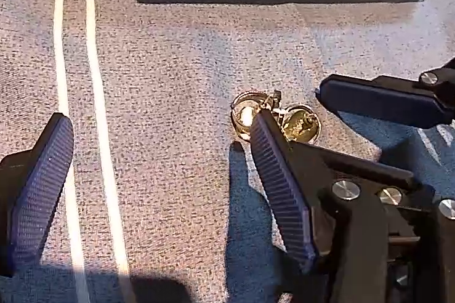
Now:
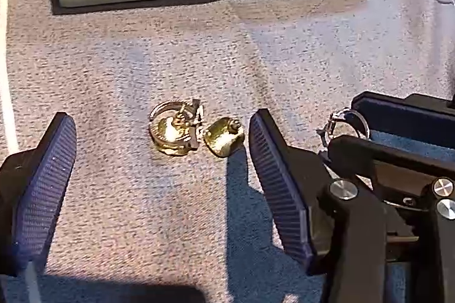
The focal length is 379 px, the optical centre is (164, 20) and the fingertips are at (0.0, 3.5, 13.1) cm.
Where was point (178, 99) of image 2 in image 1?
[257, 90]
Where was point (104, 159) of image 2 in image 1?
[194, 140]
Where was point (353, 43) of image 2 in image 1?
[400, 52]
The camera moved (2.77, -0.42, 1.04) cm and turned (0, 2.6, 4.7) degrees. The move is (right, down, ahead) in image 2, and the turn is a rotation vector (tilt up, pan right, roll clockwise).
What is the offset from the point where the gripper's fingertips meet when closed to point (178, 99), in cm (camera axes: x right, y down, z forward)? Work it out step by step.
In image 1: (257, 90)
Lens distortion: small
Corrected for the turn = (257, 90) rotated by (0, -2.6, -4.7) degrees = (244, 82)
Parallax in x = 244 - 178 = 66 px
Pixels from centre = 244 - 164 = 80 px
Depth = (focal length * move right - pixels from centre * move ahead) / parallax = (379 * 2.77 - 80 * 1.04) / 66 = (1049.83 - 83.2) / 66 = 966.63 / 66 = 14.6 cm
Right of the camera = (x - centre x) * depth / focal length = (178 - 164) * 14.6 / 379 = 0.5 cm
Down from the camera = (y - centre y) * depth / focal length = (99 - 20) * 14.6 / 379 = 3.0 cm
From the fingertips = (right, down, depth) - fingertips = (0.5, 3.0, 14.6) - (0.0, 3.5, 13.1) = (0.5, -0.5, 1.5) cm
Is that point where the fingertips would close? no
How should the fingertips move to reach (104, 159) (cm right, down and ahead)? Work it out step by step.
In image 1: (194, 140)
Lens distortion: small
Corrected for the turn = (194, 140) rotated by (0, -2.6, -4.7) degrees = (186, 137)
Parallax in x = 186 - 104 = 82 px
Pixels from centre = 186 - 164 = 22 px
Depth = (focal length * move right - pixels from centre * move ahead) / parallax = (379 * 2.77 - 22 * 1.04) / 82 = (1049.83 - 22.88) / 82 = 1026.95 / 82 = 12.5 cm
Right of the camera ≈ -2.1 cm
Down from the camera ≈ 4.9 cm
From the fingertips = (right, down, depth) - fingertips = (-2.1, 4.9, 12.5) - (0.0, 3.5, 13.1) = (-2.1, 1.4, -0.6) cm
Is that point where the fingertips would close? maybe
